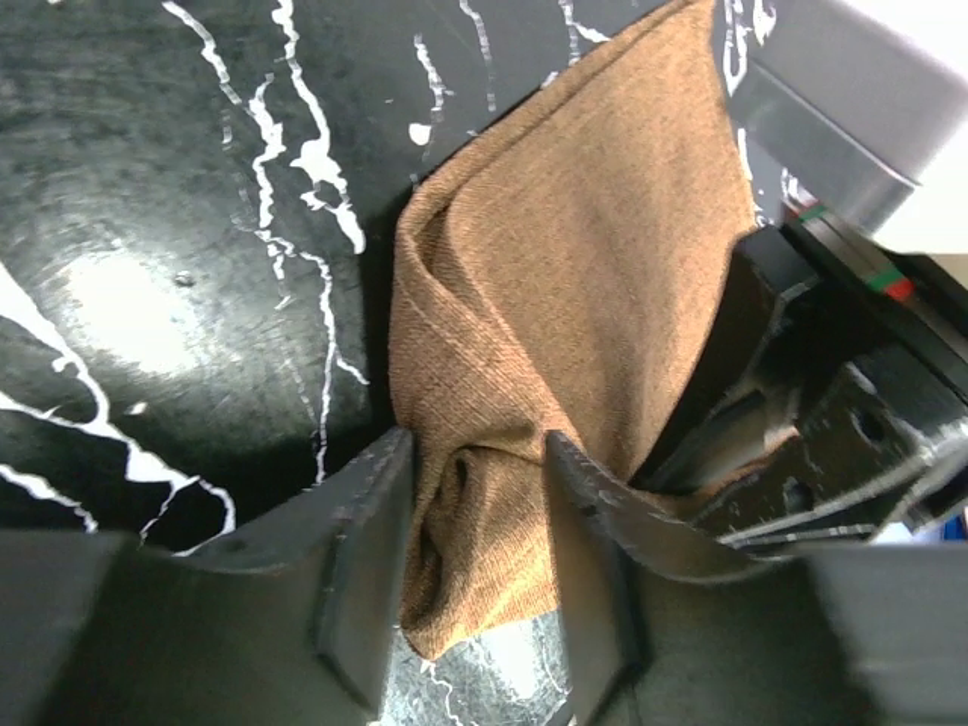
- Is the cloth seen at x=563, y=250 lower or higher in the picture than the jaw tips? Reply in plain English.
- In the picture, the cloth seen at x=563, y=250 appears higher than the jaw tips.
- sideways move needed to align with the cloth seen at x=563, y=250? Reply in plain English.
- Relative to the jaws, the side-to-side position of the cloth is 2.6cm right.
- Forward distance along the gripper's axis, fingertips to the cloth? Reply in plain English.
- The forward offset of the cloth from the gripper's fingertips along the tool axis is 6.5cm.
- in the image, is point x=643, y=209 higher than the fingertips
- Yes.
